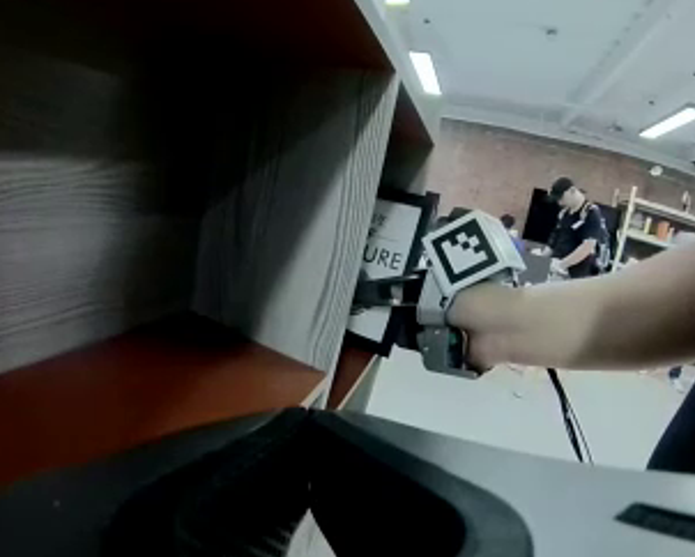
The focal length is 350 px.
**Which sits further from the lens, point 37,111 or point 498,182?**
For point 498,182 versus point 37,111, the deeper object is point 498,182.

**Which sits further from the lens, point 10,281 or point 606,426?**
For point 606,426 versus point 10,281, the deeper object is point 606,426.

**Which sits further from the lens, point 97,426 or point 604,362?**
For point 604,362 versus point 97,426, the deeper object is point 604,362.

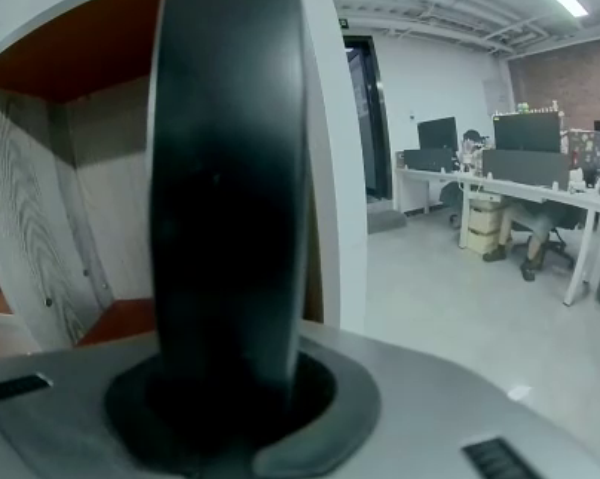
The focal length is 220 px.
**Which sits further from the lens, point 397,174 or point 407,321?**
For point 407,321 versus point 397,174, the deeper object is point 397,174.

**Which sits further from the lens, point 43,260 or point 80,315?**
For point 80,315 versus point 43,260, the deeper object is point 80,315.

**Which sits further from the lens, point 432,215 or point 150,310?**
For point 150,310 versus point 432,215, the deeper object is point 432,215.

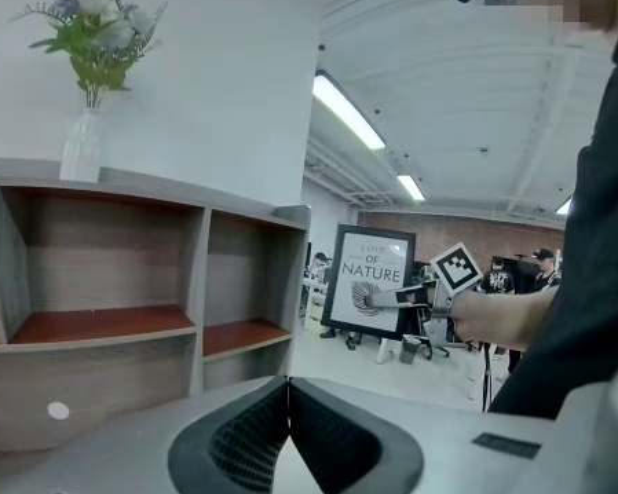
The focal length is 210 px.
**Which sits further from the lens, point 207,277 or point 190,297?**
For point 190,297 versus point 207,277, the deeper object is point 207,277.

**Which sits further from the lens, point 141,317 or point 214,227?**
For point 214,227 versus point 141,317, the deeper object is point 214,227.

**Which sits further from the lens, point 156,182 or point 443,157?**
For point 443,157 versus point 156,182, the deeper object is point 443,157.

